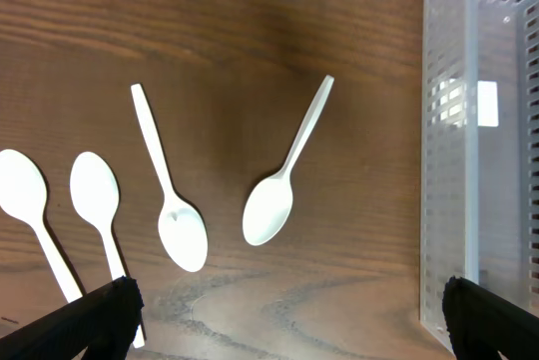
Operator: Left/right offset of the white plastic spoon at (17,178) with respect to the end effector?
Robot: Left 8.9 inches
Operator: How far ahead along the tool axis is the white plastic spoon at (17,178) from the TCP?
Robot: ~6.7 inches
